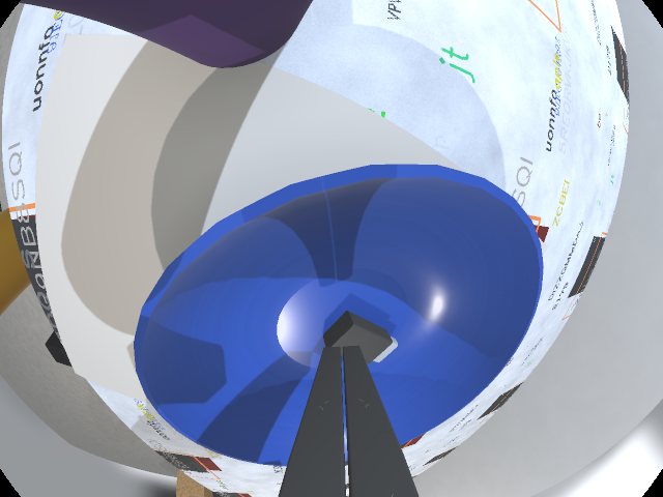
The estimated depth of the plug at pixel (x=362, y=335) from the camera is 5 inches.
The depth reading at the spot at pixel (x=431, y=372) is 6 inches.
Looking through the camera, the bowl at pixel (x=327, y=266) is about 5 inches away.
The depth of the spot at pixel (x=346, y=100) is 4 inches.
